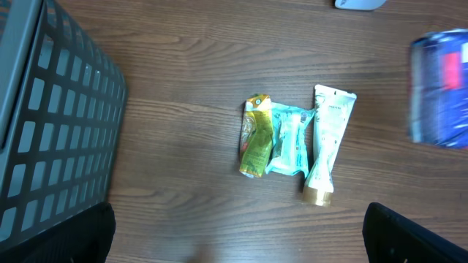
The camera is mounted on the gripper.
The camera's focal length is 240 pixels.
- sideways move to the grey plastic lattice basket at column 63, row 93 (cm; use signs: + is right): -16.7
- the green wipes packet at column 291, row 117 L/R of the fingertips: right
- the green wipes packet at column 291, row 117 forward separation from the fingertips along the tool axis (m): 0.302
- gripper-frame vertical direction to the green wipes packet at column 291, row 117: down
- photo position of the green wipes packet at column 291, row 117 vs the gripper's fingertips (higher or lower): higher
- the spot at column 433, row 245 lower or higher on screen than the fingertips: lower
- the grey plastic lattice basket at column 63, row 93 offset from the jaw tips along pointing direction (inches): 6.0
